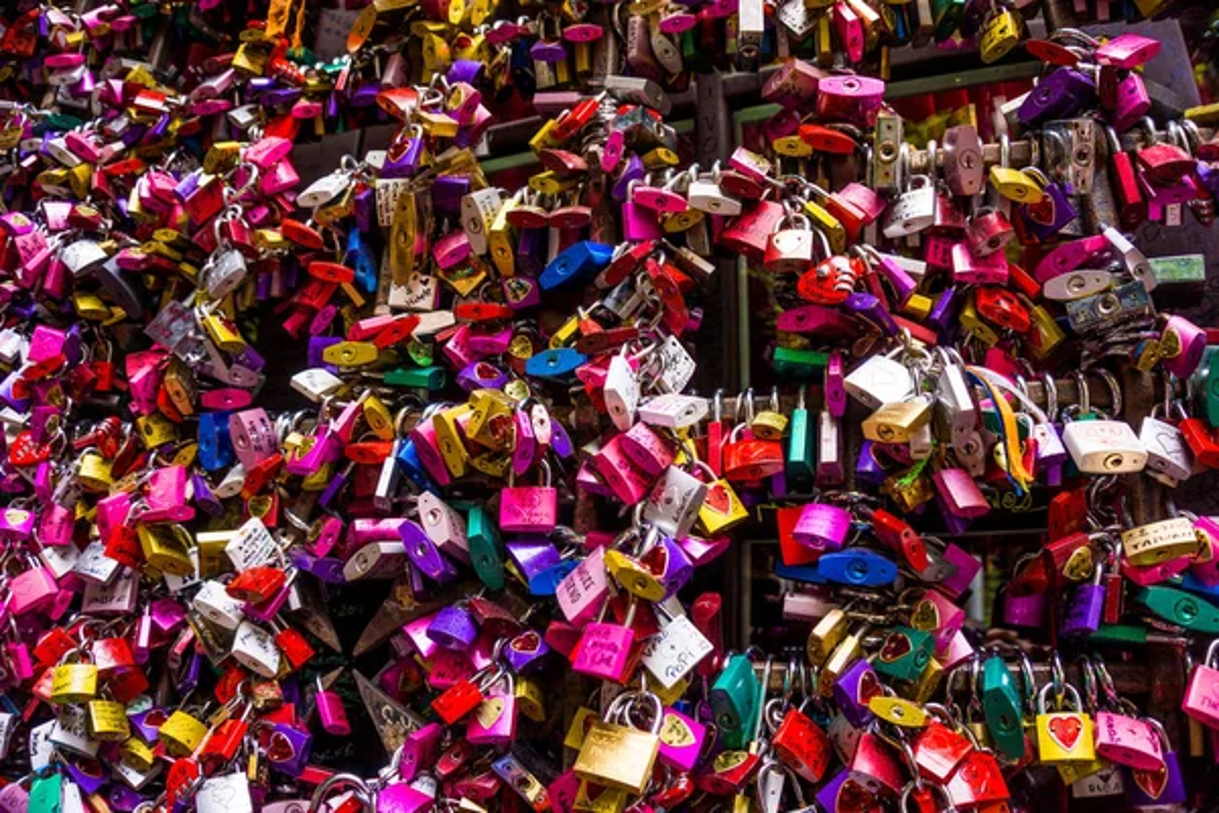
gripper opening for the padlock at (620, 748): 37 millimeters
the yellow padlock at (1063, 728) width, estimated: 30 millimeters
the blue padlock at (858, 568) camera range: 775 millimeters
